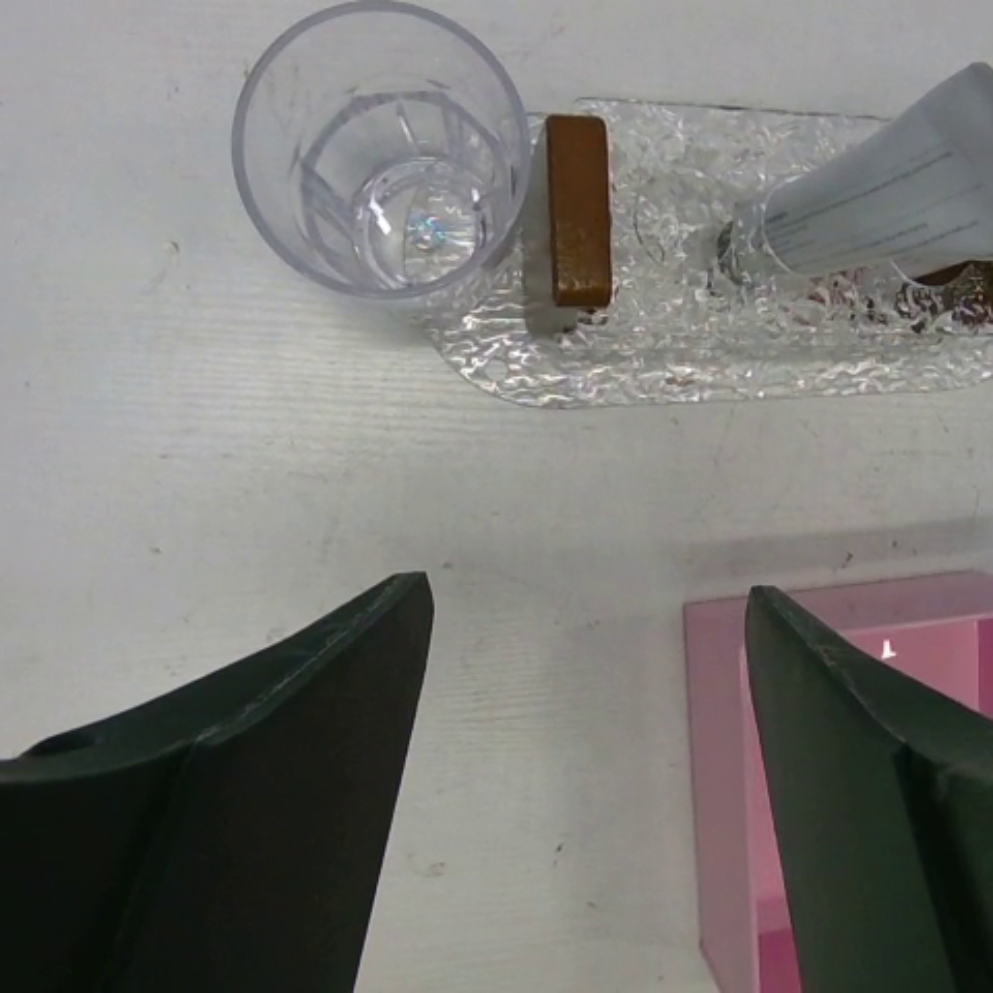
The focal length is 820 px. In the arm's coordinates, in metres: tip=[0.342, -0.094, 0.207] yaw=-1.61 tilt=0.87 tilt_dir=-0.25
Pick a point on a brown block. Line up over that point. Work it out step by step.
Brown block: pixel (576, 207)
Going straight down, the gripper lands at: (498, 526)
Offset right in the image ~ 0.017 m
Offset up in the image ~ 0.105 m
Image right, in the arm's axes = (cos(yaw), sin(yaw)) = (cos(-1.61), sin(-1.61)) = (-0.039, -0.999)
Image up, in the arm's axes = (-sin(yaw), cos(yaw)) = (0.999, -0.039)
Move = offset right * image right + offset up * image up = 0.017 * (-0.039, -0.999) + 0.105 * (0.999, -0.039) = (0.104, -0.021) m
New position = tip + move = (0.342, -0.094) + (0.104, -0.021) = (0.446, -0.115) m
Distance to move = sqrt(0.104**2 + (-0.021)**2) = 0.106 m
Lined up before moving (within 0.02 m)? 0.106 >= 0.02, so no
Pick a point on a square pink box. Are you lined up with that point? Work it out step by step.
Square pink box: pixel (931, 658)
Going straight down, the gripper lands at: (498, 526)
Offset right in the image ~ 0.202 m
Offset up in the image ~ -0.064 m
Image right, in the arm's axes = (cos(yaw), sin(yaw)) = (cos(-1.61), sin(-1.61)) = (-0.039, -0.999)
Image up, in the arm's axes = (-sin(yaw), cos(yaw)) = (0.999, -0.039)
Move = offset right * image right + offset up * image up = 0.202 * (-0.039, -0.999) + (-0.064) * (0.999, -0.039) = (-0.072, -0.199) m
New position = tip + move = (0.342, -0.094) + (-0.072, -0.199) = (0.270, -0.293) m
Distance to move = sqrt((-0.072)**2 + (-0.199)**2) = 0.212 m
Lined up (within 0.02 m)? 0.212 >= 0.02, so no
